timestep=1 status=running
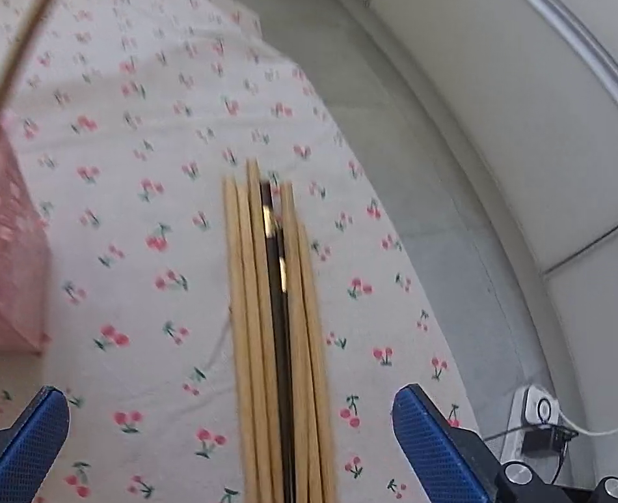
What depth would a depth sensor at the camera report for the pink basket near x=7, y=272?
Approximately 12.5 cm

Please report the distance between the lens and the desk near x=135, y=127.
Approximately 24.8 cm

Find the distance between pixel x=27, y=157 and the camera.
Approximately 21.2 cm

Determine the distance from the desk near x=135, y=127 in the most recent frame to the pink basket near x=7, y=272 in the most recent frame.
Approximately 15.5 cm

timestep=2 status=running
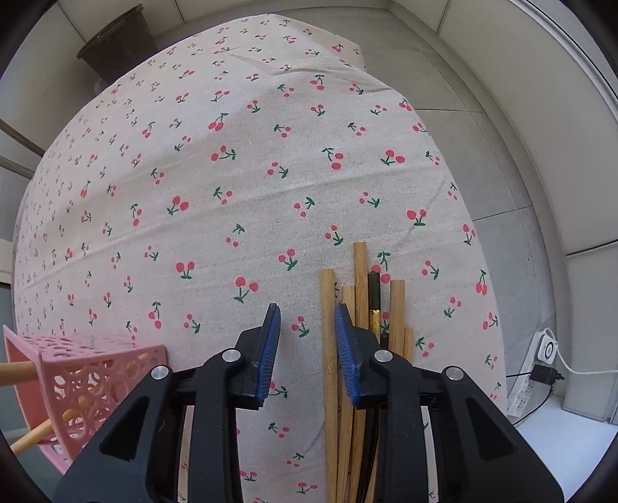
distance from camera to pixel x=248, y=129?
Approximately 14.6 cm

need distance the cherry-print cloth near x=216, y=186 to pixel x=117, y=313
Approximately 12.3 cm

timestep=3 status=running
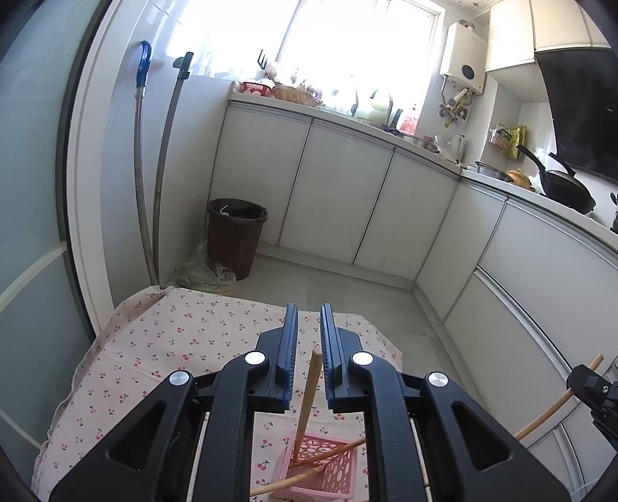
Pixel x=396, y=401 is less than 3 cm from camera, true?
No

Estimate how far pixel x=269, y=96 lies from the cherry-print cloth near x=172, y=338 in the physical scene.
Approximately 111.1 cm

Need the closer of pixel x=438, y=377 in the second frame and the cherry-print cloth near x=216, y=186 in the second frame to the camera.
Pixel x=438, y=377 in the second frame

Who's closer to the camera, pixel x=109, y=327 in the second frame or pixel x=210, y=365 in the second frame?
Pixel x=210, y=365 in the second frame

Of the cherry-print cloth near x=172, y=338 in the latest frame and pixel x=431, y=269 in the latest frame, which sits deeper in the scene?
Pixel x=431, y=269 in the latest frame

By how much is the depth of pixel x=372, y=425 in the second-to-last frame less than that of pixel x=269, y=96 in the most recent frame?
89.5 cm

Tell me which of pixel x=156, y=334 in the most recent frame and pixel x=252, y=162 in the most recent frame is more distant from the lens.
Pixel x=252, y=162 in the most recent frame

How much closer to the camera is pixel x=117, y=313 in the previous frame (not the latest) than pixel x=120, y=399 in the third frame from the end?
4.0 cm

